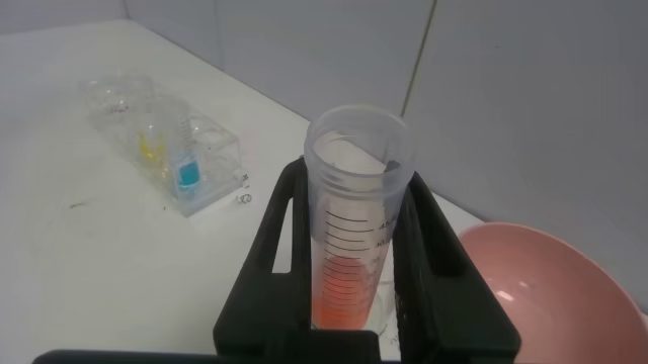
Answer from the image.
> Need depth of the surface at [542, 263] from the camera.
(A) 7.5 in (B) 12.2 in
(B)
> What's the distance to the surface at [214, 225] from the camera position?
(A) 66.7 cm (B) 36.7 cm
(B)
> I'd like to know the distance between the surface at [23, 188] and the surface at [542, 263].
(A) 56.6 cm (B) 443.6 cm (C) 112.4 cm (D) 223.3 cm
(A)
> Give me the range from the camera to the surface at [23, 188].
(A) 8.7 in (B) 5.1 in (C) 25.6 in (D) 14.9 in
(D)
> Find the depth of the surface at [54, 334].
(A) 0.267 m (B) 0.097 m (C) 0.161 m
(A)
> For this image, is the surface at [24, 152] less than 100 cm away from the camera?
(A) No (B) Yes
(B)
